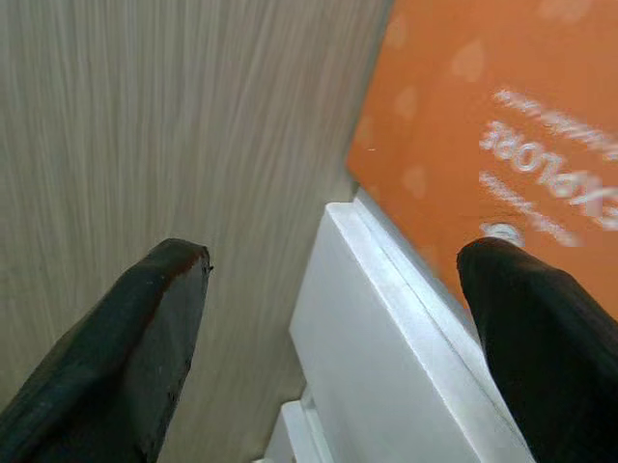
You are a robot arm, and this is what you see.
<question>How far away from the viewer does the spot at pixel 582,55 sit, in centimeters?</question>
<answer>11.3 centimeters.</answer>
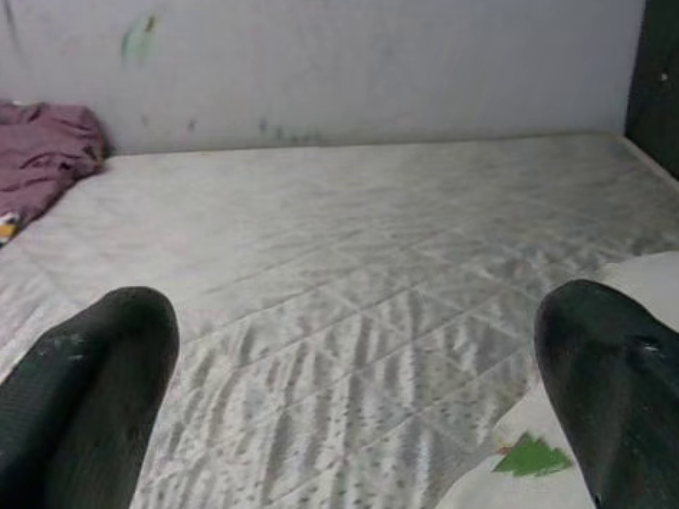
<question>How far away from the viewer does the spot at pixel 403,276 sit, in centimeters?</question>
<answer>83.9 centimeters.</answer>
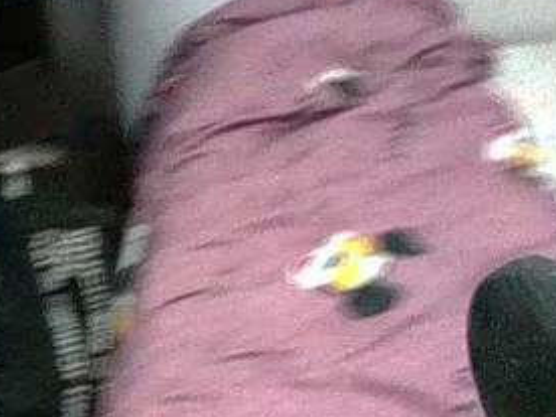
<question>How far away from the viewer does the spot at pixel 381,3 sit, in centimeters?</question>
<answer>128.6 centimeters.</answer>
